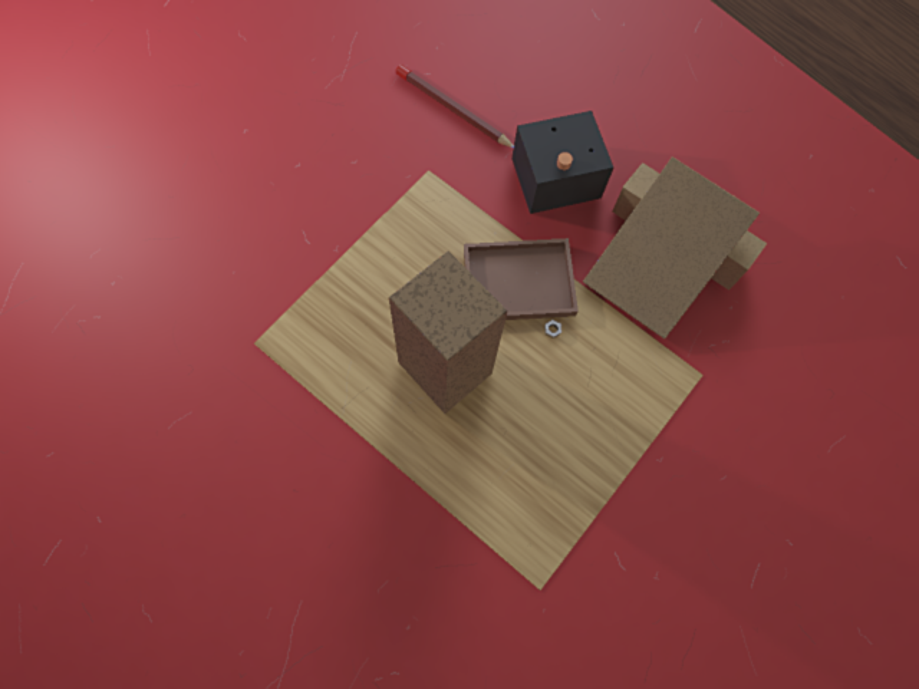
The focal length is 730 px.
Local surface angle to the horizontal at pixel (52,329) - 0°
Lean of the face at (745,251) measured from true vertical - 90°
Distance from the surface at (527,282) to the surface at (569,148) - 12.1 centimeters
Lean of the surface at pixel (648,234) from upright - 61°
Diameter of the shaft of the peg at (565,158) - 1.2 centimeters
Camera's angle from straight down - 20°
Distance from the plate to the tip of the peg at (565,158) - 0.8 centimeters
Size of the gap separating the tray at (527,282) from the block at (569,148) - 3.4 centimeters
